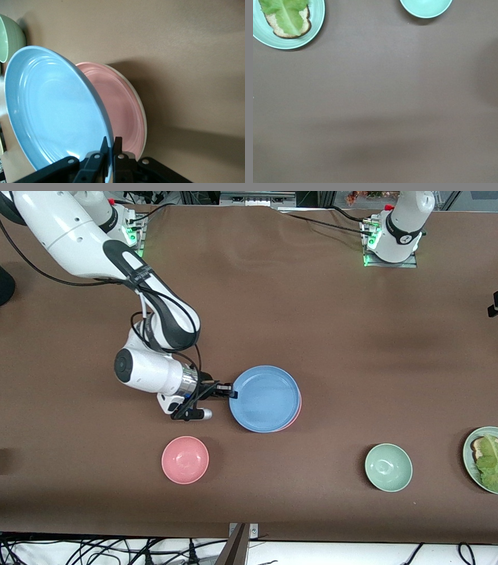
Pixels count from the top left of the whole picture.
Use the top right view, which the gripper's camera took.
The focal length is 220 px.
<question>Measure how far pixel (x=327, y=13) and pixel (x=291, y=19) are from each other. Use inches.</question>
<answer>approx. 3.4 in</answer>
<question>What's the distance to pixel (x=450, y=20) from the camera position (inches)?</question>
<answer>approx. 22.4 in</answer>
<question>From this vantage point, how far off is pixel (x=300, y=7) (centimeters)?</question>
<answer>approx. 55.2 cm</answer>
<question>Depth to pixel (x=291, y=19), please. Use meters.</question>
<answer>approx. 0.533 m</answer>
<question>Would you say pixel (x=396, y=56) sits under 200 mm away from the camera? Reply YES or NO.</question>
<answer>NO</answer>
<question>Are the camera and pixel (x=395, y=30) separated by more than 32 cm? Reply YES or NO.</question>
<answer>YES</answer>
